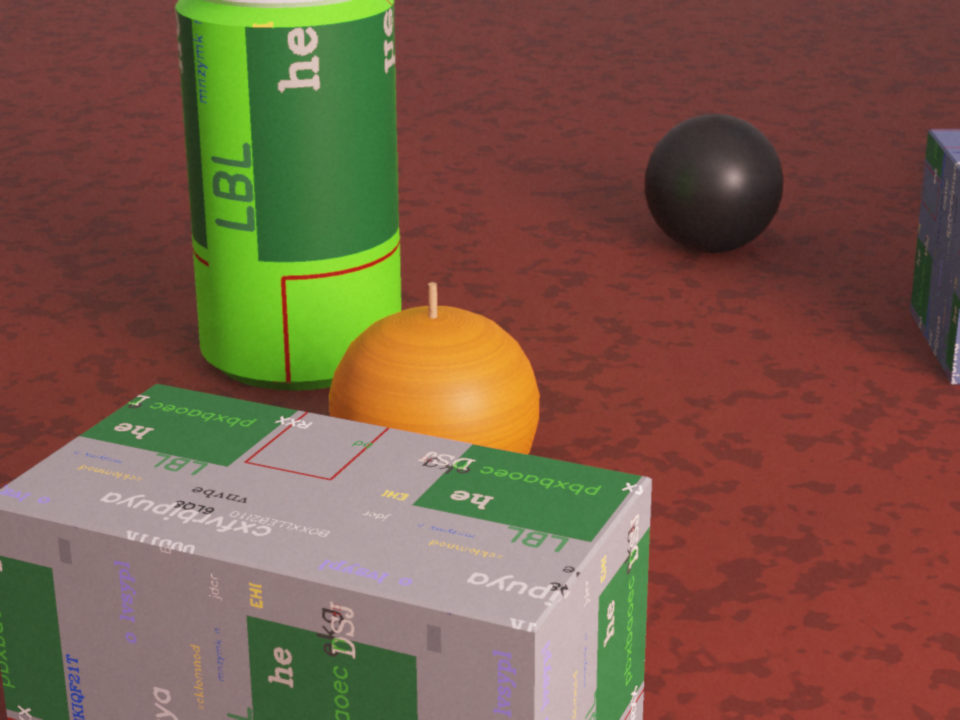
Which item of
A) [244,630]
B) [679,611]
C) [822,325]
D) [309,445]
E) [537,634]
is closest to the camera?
[537,634]

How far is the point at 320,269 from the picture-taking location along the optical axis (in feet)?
1.918

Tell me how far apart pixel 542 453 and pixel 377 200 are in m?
0.103

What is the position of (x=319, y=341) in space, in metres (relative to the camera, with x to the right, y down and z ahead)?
(-0.054, -0.006, 0.595)

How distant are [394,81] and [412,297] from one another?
0.386 ft

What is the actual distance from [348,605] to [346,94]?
26.2 cm

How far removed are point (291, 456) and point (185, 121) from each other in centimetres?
22.7

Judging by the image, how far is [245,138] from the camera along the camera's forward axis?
1.860 ft

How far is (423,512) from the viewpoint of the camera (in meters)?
0.367

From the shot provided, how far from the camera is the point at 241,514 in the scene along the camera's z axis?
0.366m

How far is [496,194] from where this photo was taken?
31.68 inches

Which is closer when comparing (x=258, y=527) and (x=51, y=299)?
(x=258, y=527)

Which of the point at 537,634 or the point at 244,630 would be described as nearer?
the point at 537,634

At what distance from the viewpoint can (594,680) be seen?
0.366 meters

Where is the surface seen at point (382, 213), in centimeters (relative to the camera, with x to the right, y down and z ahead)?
(-3.3, -4.9, 59.4)

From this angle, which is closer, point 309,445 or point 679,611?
point 309,445

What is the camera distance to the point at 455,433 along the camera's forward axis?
49.6 cm

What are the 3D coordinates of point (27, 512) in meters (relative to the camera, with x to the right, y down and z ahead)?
(-0.094, 0.032, 0.368)

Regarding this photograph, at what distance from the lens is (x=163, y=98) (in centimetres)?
96.2

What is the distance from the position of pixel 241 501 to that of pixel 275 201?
218 mm

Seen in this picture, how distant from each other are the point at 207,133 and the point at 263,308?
0.061 m

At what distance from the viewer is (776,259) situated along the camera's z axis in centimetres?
72.4

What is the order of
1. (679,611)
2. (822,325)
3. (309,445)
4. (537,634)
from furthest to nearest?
(822,325)
(679,611)
(309,445)
(537,634)
